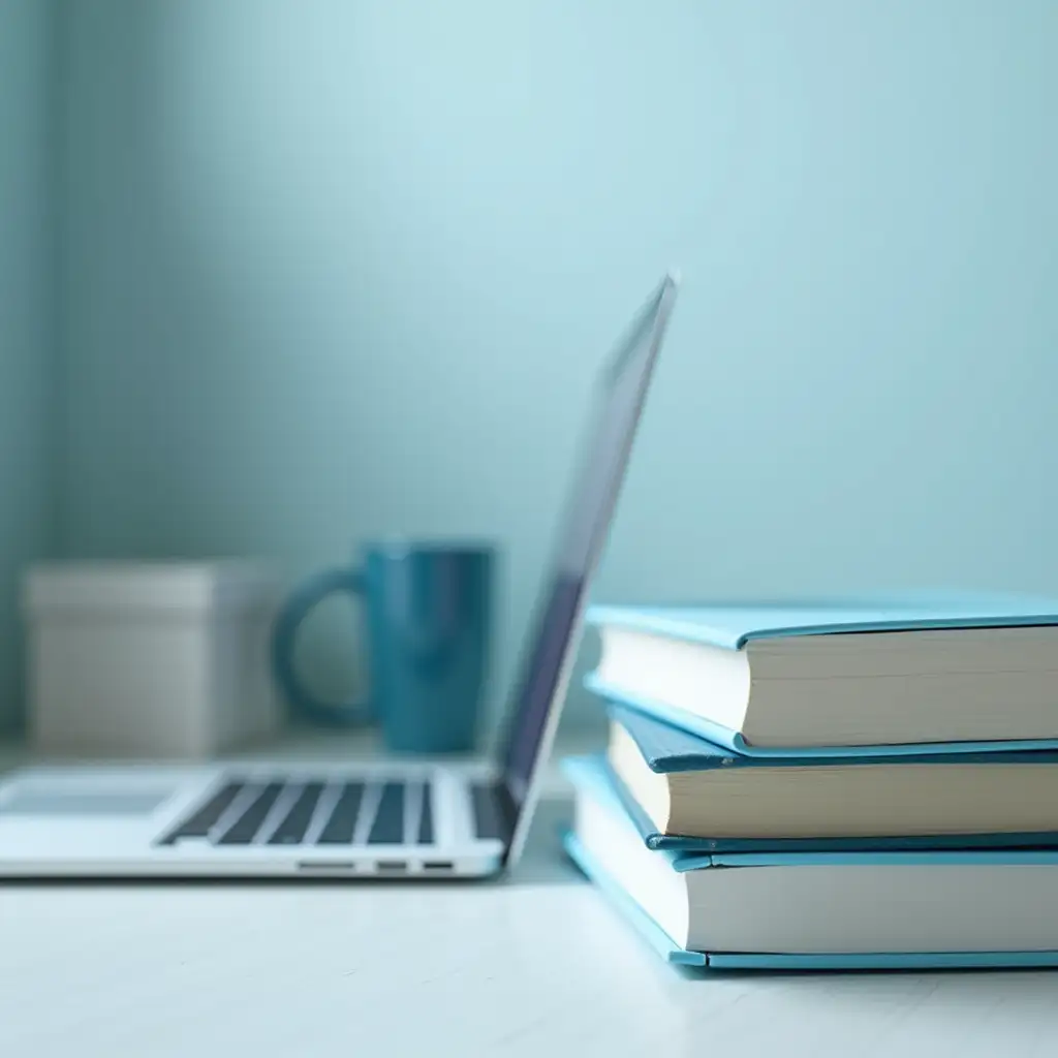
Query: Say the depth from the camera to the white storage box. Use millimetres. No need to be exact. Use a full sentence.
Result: Looking through the camera, the white storage box is about 968 millimetres away.
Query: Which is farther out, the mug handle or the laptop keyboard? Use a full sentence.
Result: In terms of distance to the camera, between the mug handle and the laptop keyboard the larger belongs to the mug handle.
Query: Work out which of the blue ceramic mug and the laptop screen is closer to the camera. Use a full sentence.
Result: Comparing how far the blue ceramic mug and the laptop screen are from the camera, the nearer is the laptop screen.
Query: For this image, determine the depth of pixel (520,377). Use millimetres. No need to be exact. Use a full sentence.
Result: From the lens, pixel (520,377) is about 1086 millimetres away.
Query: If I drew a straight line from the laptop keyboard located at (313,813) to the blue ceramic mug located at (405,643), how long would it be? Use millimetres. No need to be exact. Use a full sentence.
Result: The actual distance between the laptop keyboard located at (313,813) and the blue ceramic mug located at (405,643) is close to 206 millimetres.
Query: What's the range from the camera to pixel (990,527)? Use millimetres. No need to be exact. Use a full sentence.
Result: Pixel (990,527) sits 1070 millimetres from the camera.
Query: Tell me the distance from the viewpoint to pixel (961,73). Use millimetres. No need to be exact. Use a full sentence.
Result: The distance between the lens and pixel (961,73) is 1071 millimetres.
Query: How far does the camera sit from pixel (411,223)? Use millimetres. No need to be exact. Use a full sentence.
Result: The picture puts pixel (411,223) at a depth of 1088 millimetres.
